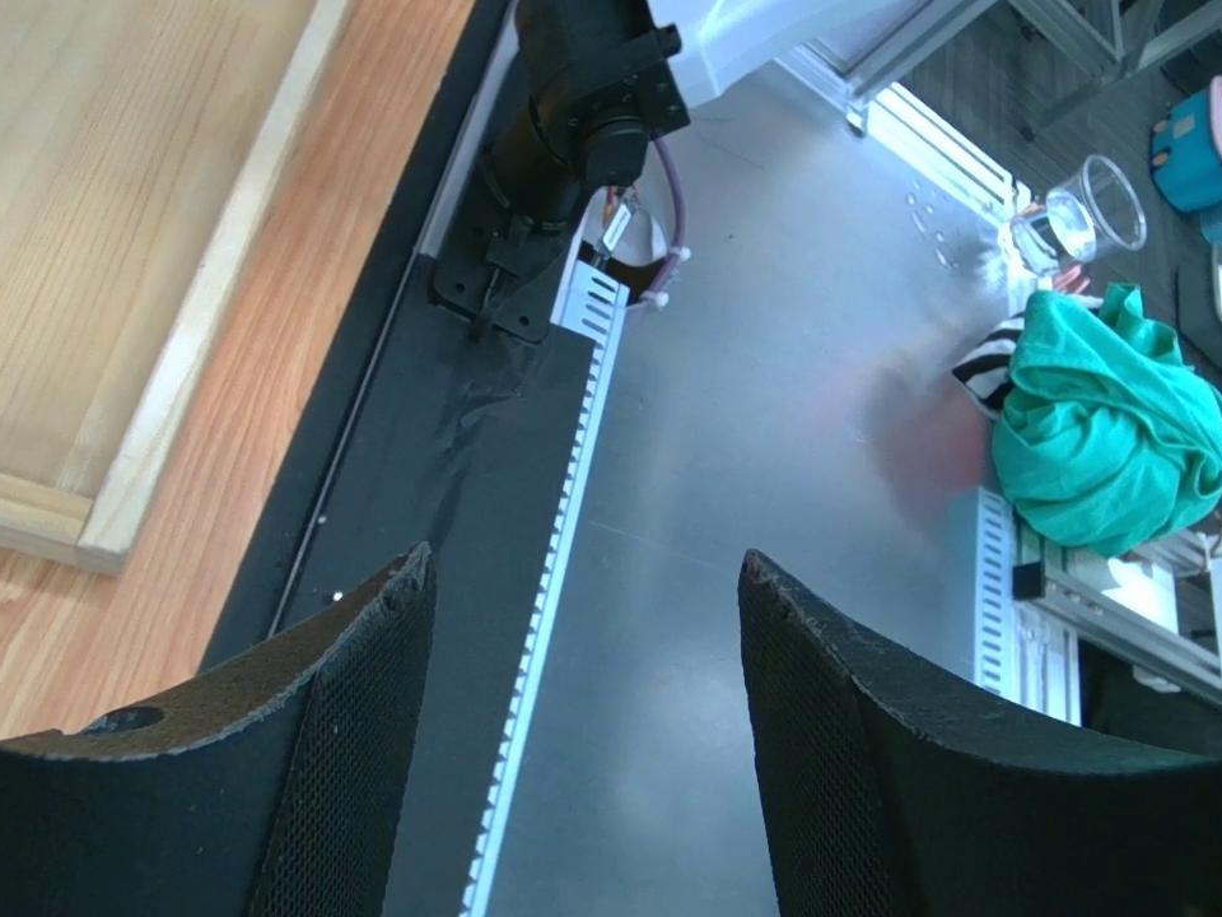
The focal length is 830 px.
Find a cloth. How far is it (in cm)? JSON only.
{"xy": [1113, 441], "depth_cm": 58.3}
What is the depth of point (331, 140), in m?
0.45
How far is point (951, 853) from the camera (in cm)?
6.2
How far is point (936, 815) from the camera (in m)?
0.06
